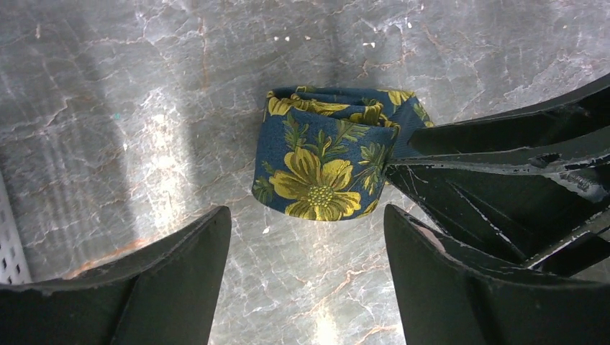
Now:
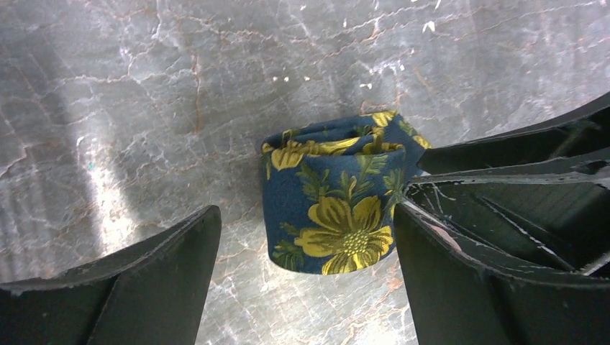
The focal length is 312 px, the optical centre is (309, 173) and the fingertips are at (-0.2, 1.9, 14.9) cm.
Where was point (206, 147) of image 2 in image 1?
[212, 103]
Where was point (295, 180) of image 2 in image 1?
[280, 126]
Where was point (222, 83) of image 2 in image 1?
[226, 43]
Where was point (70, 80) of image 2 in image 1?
[96, 42]
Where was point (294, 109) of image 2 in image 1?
[295, 68]
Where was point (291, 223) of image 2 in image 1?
[270, 163]
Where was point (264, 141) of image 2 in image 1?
[268, 92]
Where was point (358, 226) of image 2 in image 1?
[325, 182]
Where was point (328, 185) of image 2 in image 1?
[305, 138]
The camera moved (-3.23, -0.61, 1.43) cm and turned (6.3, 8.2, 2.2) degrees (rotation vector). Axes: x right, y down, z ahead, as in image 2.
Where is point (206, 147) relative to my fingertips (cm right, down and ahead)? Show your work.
In image 1: (212, 103)
Lens distortion: small
Corrected for the turn = (212, 103) rotated by (-6.3, -8.2, -2.2) degrees = (161, 140)
Parallax in x = 161 − 206 = -45 px
Pixels from centre = 161 − 309 = -148 px
Depth = (focal length × move right − pixels from centre × move ahead) ÷ parallax = (312 × (-3.23) − (-148) × 1.43) ÷ (-45) = (-1007.76 − (-211.64)) ÷ (-45) = -796.12 ÷ (-45) = 17.7 cm
Right of the camera = (x − centre x) × depth ÷ focal length = (206 − 309) × 17.7 ÷ 312 = -5.8 cm
Down from the camera = (y − centre y) × depth ÷ focal length = (147 − 173) × 17.7 ÷ 312 = -1.5 cm
From the fingertips = (right, down, depth) − fingertips = (-5.8, -1.5, 17.7) − (-0.2, 1.9, 14.9) = (-5.6, -3.4, 2.8) cm
Is that point where the fingertips would close? no
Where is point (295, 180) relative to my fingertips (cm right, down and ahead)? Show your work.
In image 1: (280, 126)
Lens distortion: small
Corrected for the turn = (280, 126) rotated by (-6.3, -8.2, -2.2) degrees = (233, 162)
Parallax in x = 233 − 295 = -62 px
Pixels from centre = 233 − 309 = -76 px
Depth = (focal length × move right − pixels from centre × move ahead) ÷ parallax = (312 × (-3.23) − (-76) × 1.43) ÷ (-62) = (-1007.76 − (-108.68)) ÷ (-62) = -899.08 ÷ (-62) = 14.5 cm
Right of the camera = (x − centre x) × depth ÷ focal length = (295 − 309) × 14.5 ÷ 312 = -0.7 cm
Down from the camera = (y − centre y) × depth ÷ focal length = (180 − 173) × 14.5 ÷ 312 = 0.3 cm
From the fingertips = (right, down, depth) − fingertips = (-0.7, 0.3, 14.5) − (-0.2, 1.9, 14.9) = (-0.5, -1.6, -0.4) cm
Is that point where the fingertips would close? maybe
